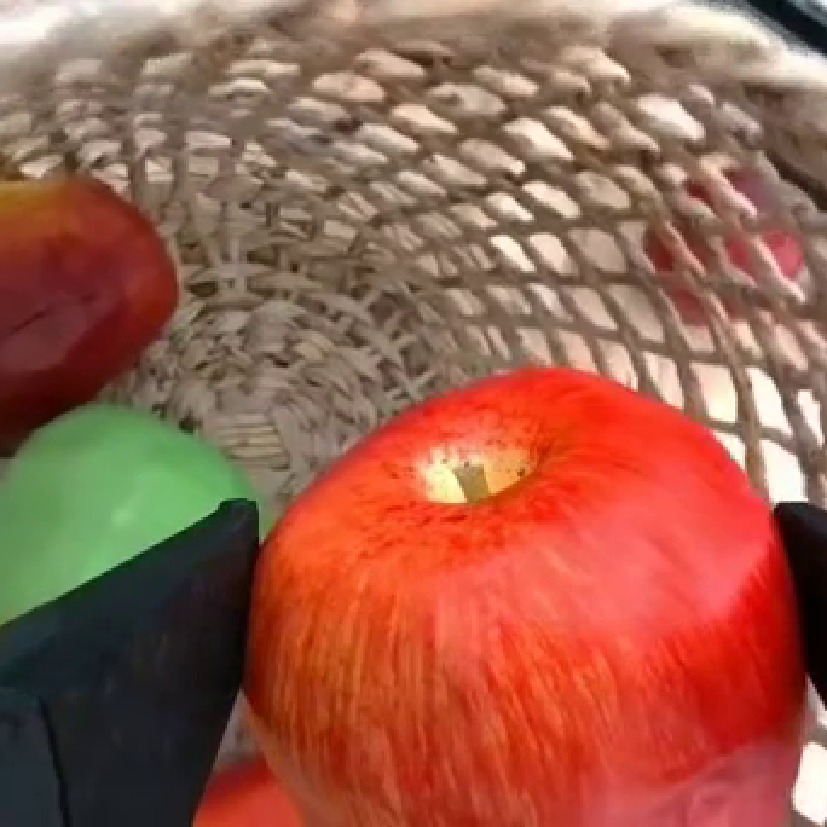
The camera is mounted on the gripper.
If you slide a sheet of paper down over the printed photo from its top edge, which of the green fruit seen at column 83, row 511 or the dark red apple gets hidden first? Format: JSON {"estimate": "the dark red apple"}
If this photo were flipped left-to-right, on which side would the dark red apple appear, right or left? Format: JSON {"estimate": "right"}
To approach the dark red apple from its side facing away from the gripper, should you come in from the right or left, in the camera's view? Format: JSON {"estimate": "left"}
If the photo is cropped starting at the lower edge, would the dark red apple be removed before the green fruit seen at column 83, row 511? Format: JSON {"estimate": "no"}
